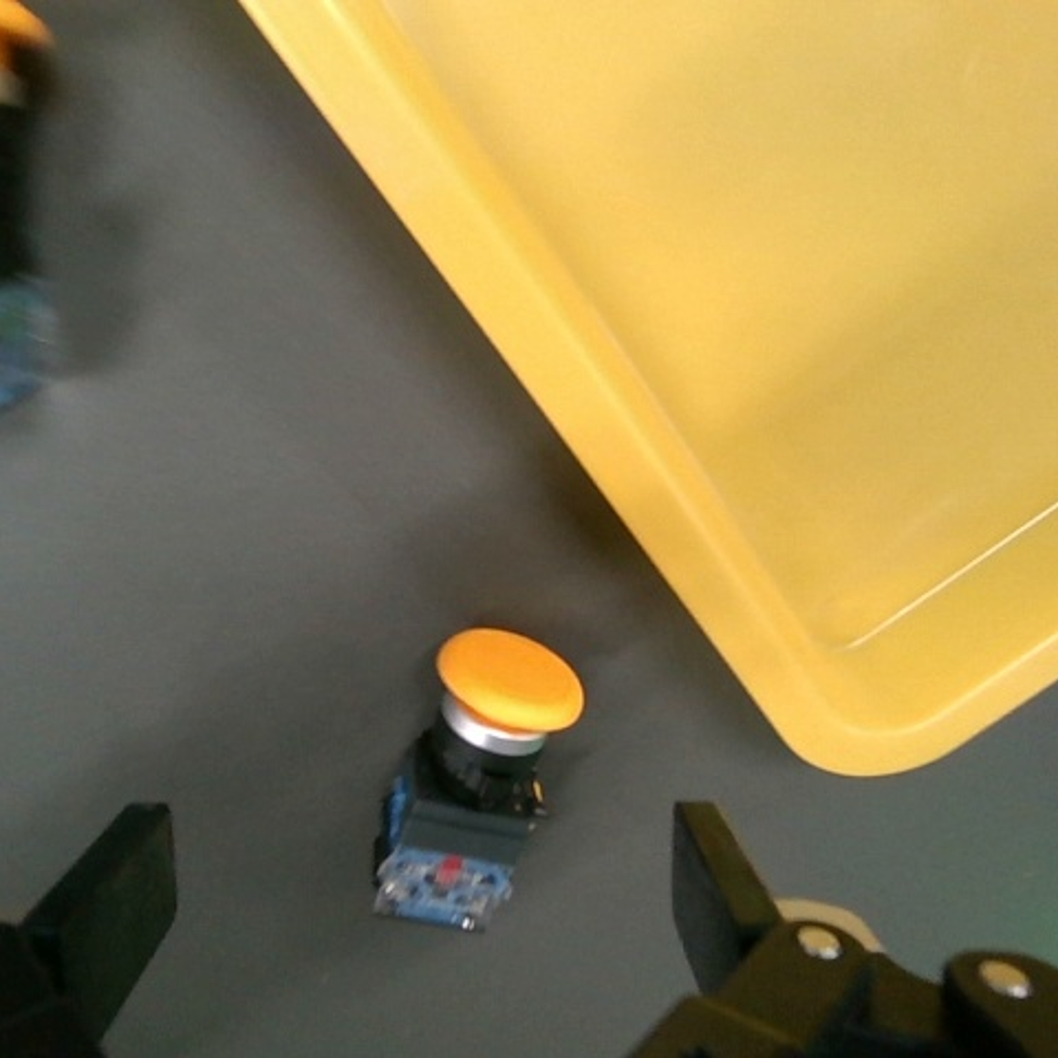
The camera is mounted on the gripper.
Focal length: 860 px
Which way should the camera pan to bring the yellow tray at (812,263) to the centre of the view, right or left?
right
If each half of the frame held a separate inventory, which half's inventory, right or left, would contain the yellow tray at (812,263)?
right
